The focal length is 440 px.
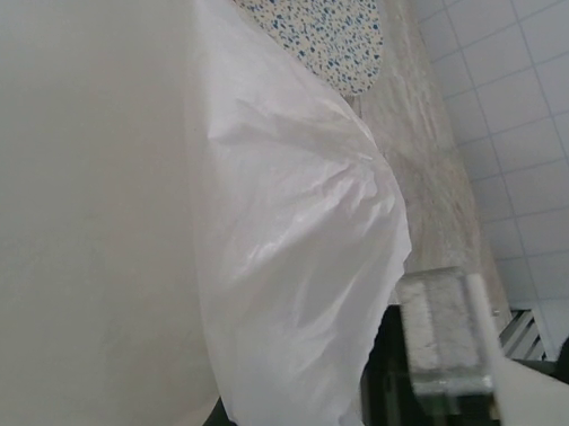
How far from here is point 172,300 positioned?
297 millimetres

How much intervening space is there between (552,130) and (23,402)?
0.701 meters

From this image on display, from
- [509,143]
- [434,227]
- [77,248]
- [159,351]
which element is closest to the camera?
[77,248]

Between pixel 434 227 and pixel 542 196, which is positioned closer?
pixel 434 227

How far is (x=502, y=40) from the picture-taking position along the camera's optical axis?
0.657m

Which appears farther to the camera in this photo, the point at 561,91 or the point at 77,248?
the point at 561,91

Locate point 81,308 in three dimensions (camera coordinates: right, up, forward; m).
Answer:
(-0.119, -0.056, 0.256)

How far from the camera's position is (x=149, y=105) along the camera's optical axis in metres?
0.315

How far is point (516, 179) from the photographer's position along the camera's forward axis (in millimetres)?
688

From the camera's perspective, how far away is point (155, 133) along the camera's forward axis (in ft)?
1.027

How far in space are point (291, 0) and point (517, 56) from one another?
0.390 m

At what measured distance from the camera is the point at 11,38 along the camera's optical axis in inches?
10.09

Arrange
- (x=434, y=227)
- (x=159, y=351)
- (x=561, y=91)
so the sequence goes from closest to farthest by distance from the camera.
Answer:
1. (x=159, y=351)
2. (x=434, y=227)
3. (x=561, y=91)

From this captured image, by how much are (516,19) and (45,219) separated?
67.7 cm

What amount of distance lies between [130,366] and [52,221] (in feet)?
0.326

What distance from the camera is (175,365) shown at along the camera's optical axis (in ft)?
0.949

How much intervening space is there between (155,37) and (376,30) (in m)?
0.323

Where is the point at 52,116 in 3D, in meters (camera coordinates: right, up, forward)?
(-0.144, 0.060, 0.265)

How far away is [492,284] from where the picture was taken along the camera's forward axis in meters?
0.647

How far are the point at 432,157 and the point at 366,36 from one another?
0.184 meters

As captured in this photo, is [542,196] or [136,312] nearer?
[136,312]

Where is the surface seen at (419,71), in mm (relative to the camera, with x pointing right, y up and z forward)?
(193, 203, 631)

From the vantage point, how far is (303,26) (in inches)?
17.86
